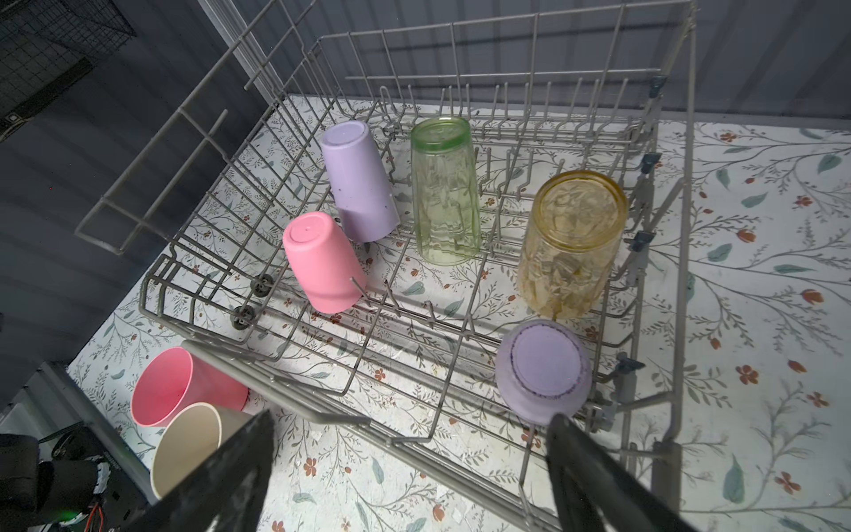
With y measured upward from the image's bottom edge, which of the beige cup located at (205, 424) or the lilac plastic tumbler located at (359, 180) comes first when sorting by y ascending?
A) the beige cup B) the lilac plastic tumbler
A
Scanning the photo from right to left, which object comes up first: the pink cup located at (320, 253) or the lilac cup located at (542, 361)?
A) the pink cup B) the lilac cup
B
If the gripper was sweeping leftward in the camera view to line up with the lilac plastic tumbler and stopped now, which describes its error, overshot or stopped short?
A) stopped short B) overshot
A
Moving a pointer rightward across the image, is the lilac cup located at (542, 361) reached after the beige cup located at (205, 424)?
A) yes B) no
A
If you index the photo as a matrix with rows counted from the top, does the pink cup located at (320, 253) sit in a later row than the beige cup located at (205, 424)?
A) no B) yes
A
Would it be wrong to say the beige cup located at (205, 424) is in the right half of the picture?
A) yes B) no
A
